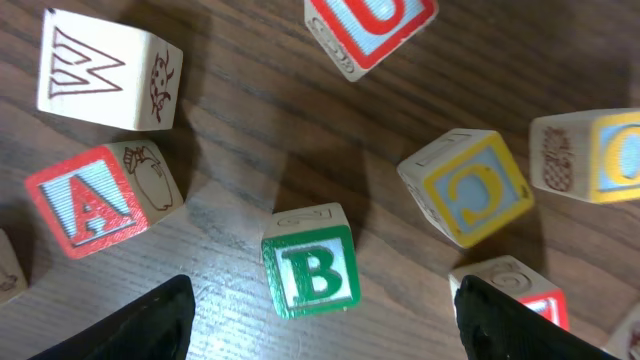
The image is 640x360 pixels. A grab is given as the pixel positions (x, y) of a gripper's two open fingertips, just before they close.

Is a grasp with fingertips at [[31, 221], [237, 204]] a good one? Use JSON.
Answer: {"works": true}

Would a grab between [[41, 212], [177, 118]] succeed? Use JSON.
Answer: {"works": false, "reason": "blocked"}

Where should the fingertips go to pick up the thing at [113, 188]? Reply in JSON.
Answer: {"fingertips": [[15, 196], [236, 216]]}

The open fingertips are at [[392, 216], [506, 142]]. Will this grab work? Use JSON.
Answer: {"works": true}

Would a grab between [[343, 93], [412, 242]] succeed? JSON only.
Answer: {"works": false, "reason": "blocked"}

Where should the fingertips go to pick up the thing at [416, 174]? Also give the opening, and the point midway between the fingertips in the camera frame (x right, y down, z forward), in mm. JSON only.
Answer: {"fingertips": [[417, 102], [482, 246]], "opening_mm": 66, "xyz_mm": [51, -1, 128]}

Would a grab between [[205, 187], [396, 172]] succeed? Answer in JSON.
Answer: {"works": false, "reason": "slips"}

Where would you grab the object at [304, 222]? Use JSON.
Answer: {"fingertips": [[246, 259], [376, 235]]}

